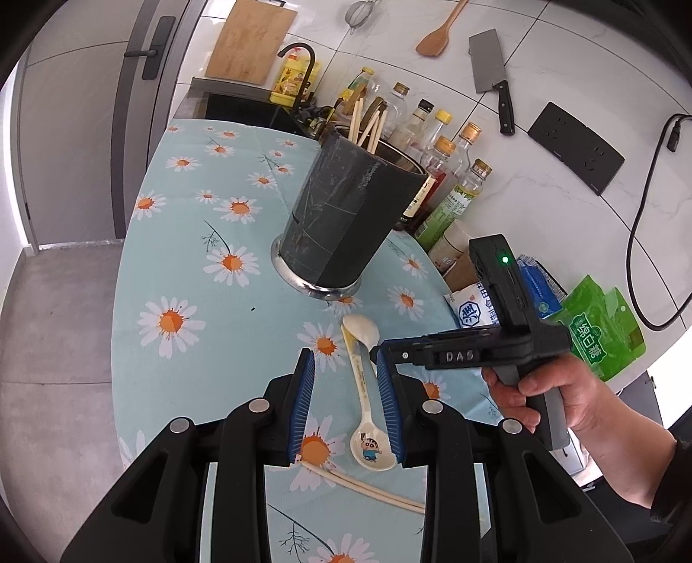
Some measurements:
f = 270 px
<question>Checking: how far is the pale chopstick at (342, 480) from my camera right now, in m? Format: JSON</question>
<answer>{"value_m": 0.175}</answer>
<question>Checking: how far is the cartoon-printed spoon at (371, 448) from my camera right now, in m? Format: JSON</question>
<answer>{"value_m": 0.203}</answer>
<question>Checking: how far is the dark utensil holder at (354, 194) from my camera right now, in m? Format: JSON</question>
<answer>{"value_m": 0.217}</answer>
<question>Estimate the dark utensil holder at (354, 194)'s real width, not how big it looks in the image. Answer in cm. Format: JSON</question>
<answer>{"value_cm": 9.7}</answer>
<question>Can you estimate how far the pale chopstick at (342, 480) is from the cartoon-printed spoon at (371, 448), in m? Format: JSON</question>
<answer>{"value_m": 0.040}</answer>
